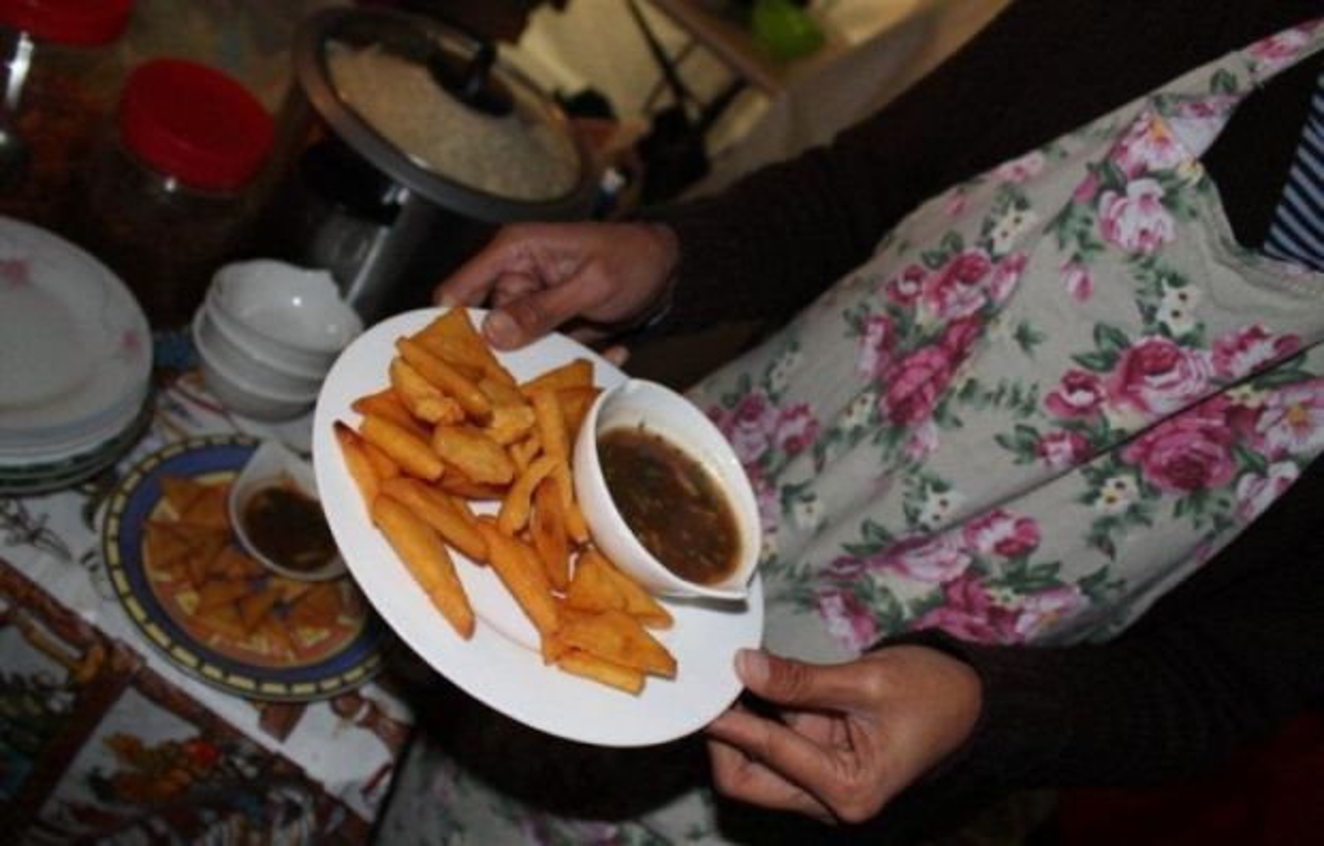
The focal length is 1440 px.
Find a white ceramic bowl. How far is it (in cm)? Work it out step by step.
Pixel: (697, 447)
Opposite edges: (611, 389), (724, 599)
Size in pixels = sqrt((724 - 611)^2 + (599 - 389)^2) = 238 px
True size ≈ 11.3 cm
Depth = focal length * true size / size in pixels = 1440 * 11.3 / 238 = 68.4 cm
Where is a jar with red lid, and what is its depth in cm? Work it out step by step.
Pixel: (176, 184)
Opposite edges: (148, 317), (203, 67)
Size in pixels = sqrt((203 - 148)^2 + (317 - 67)^2) = 256 px
True size ≈ 15.2 cm
Depth = focal length * true size / size in pixels = 1440 * 15.2 / 256 = 85.5 cm
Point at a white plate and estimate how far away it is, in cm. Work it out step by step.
Pixel: (500, 618)
Opposite edges: (317, 409), (688, 733)
Size in pixels = sqrt((688 - 317)^2 + (733 - 409)^2) = 493 px
True size ≈ 21.0 cm
Depth = focal length * true size / size in pixels = 1440 * 21.0 / 493 = 61.3 cm
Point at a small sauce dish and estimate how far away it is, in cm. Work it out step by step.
Pixel: (667, 494)
Opposite edges: (603, 392), (733, 599)
Size in pixels = sqrt((733 - 603)^2 + (599 - 392)^2) = 244 px
True size ≈ 11.6 cm
Depth = focal length * true size / size in pixels = 1440 * 11.6 / 244 = 68.5 cm
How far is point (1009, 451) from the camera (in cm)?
70.3
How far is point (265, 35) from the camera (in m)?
1.146
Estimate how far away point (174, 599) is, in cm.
75.0
